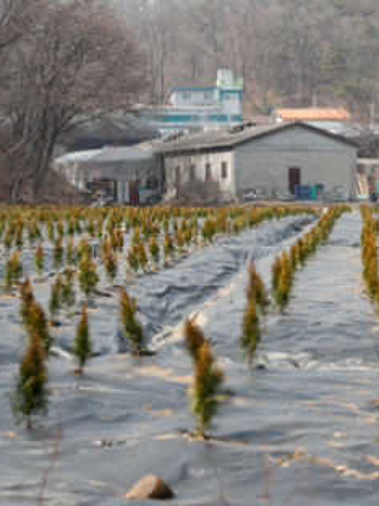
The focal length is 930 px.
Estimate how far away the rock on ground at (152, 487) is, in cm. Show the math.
Opposite edges: (124, 494), (174, 495)
Real span ≈ 19.7 cm
Span in the image = √((174 − 124)² + (495 − 494)²) = 50 px
Distance from the camera = focal length × real span ÷ span in the image = 930 × 19.7 ÷ 50 = 366.4 cm
